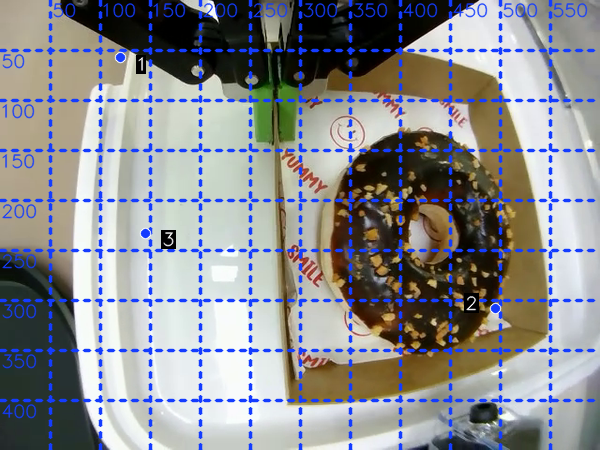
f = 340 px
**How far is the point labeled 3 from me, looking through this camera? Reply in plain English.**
I'd say 12.8 centimeters.

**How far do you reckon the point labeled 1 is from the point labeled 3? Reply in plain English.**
It comes to 10.3 centimeters.

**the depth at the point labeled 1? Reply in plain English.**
Estimated at 15.2 centimeters.

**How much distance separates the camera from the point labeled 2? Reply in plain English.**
Its depth is about 15.8 centimeters.

